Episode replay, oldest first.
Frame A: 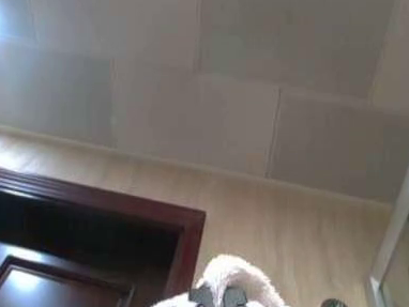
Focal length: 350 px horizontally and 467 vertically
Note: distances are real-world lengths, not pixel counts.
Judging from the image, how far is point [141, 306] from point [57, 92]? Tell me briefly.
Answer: Looks like 0.73 m.
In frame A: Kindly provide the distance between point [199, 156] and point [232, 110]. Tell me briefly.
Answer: 0.20 m
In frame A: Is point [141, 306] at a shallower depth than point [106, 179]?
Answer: yes
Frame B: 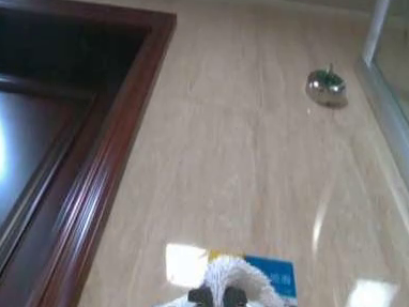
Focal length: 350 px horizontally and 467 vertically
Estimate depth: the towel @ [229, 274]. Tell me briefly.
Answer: Estimated at 0.21 m.
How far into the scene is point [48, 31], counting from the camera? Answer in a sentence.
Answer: It's about 1.03 m away.
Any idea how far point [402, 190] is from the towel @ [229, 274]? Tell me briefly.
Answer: 0.54 m or so.
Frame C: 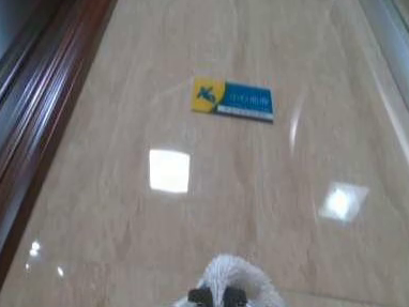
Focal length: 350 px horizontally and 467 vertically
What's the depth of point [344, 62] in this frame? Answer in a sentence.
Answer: I'd say 0.64 m.
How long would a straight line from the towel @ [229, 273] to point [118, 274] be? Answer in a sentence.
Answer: That's roughly 0.19 m.
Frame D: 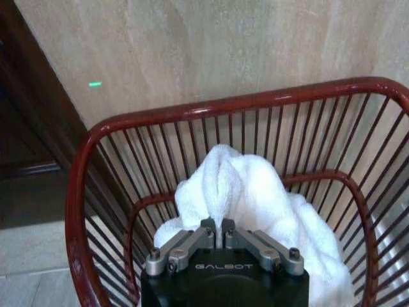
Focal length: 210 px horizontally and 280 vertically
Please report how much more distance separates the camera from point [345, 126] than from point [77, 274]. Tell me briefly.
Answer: Close to 0.10 m.
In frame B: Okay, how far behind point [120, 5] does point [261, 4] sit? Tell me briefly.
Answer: Estimated 0.19 m.
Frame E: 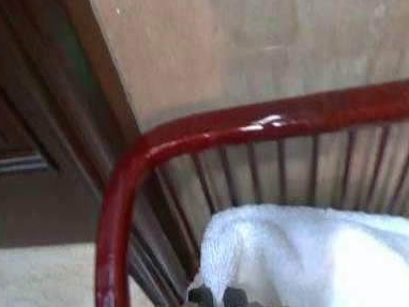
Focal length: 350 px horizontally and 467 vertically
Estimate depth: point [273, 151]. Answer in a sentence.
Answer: It's about 0.25 m away.
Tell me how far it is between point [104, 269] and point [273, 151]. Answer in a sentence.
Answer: It's about 0.13 m.
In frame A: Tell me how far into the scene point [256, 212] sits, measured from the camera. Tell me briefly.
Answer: Roughly 1.25 m from the viewpoint.
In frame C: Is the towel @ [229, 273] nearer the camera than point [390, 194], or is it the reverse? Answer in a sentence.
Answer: Pretty sure it's the towel @ [229, 273].
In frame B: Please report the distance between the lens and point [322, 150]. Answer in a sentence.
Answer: Its depth is about 0.70 m.
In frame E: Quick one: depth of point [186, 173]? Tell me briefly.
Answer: Somewhere near 0.27 m.
